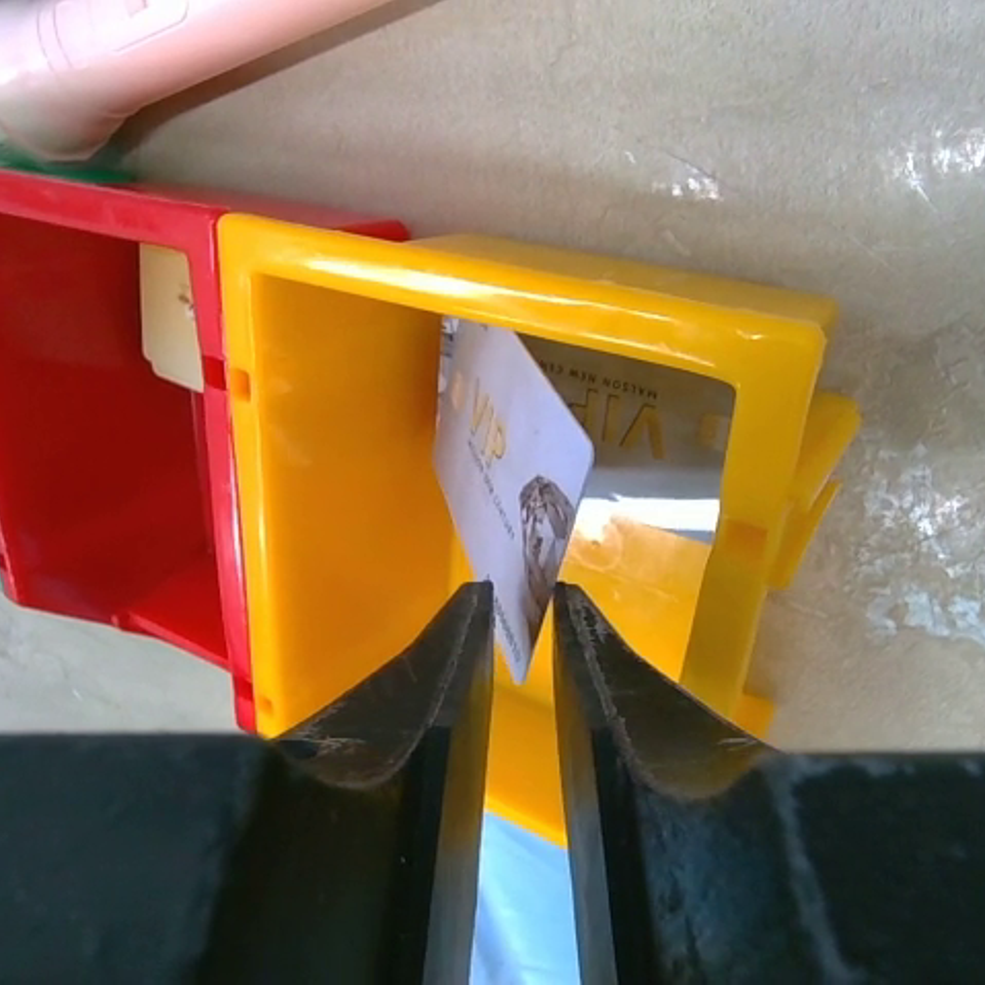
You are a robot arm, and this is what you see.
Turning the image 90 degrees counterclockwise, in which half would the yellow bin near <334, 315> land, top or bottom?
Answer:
Bottom.
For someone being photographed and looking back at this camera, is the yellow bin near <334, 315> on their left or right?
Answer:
Right.
